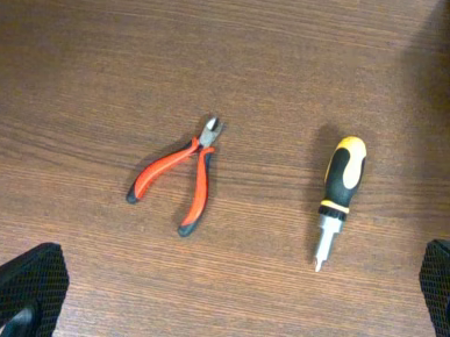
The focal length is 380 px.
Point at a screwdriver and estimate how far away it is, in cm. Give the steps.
Pixel: (344, 170)
Edge pixels: (315, 261), (356, 137)
Size in the image = √((356 − 315)² + (261 − 137)²) = 131 px
True size ≈ 11.3 cm
Depth = focal length × true size / size in the image = 380 × 11.3 / 131 = 32.8 cm
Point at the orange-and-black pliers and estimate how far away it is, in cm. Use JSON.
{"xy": [200, 144], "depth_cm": 34.9}
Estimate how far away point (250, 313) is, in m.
0.317
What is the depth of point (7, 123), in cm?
36.3
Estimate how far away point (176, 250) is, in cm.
33.1
